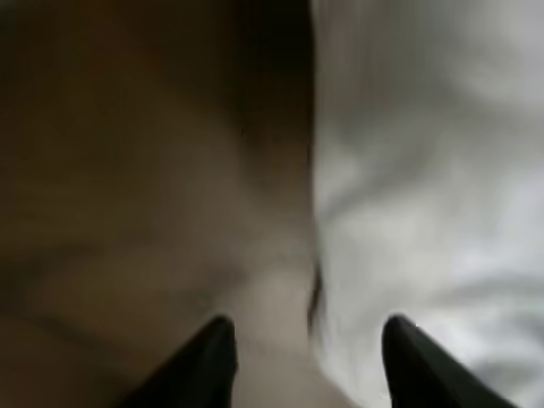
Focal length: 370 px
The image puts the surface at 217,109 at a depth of 14.9 centimetres.
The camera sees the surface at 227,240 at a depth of 16.5 centimetres.
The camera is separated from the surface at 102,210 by 16.2 centimetres.
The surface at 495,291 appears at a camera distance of 16.9 centimetres.
